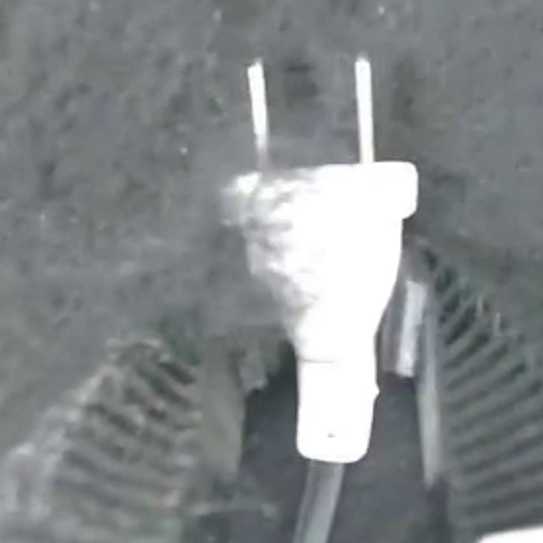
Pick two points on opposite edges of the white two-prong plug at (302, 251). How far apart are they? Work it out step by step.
Physical size ≈ 2.0 cm
Opposite edges: (246, 240), (398, 270)
Size in pixels = √((398 − 246)² + (270 − 240)²) = 155 px
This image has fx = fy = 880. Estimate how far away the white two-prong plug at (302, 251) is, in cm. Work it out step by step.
Depth = focal length × physical size ÷ size in pixels = 880 × 2.0 ÷ 155 = 11.4 cm
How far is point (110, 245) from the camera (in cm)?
11.8
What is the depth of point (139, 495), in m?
0.086
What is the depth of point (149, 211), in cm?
11.8
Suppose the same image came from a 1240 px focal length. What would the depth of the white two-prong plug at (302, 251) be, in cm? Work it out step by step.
Depth = focal length × physical size ÷ size in pixels = 1240 × 2.0 ÷ 155 = 16.0 cm
